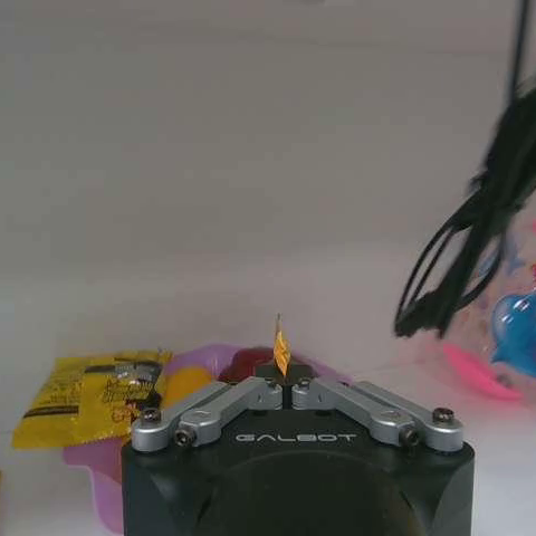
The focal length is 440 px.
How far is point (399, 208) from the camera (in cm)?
44.1
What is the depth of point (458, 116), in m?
0.432
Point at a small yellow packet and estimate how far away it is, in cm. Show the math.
Pixel: (89, 401)
Opposite edges: (30, 405), (162, 392)
Apparent size = √((162 - 30)² + (405 - 392)²) = 133 px
Physical size ≈ 8.7 cm
Distance = focal length × physical size / apparent size = 440 × 8.7 / 133 = 28.8 cm
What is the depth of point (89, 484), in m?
0.321
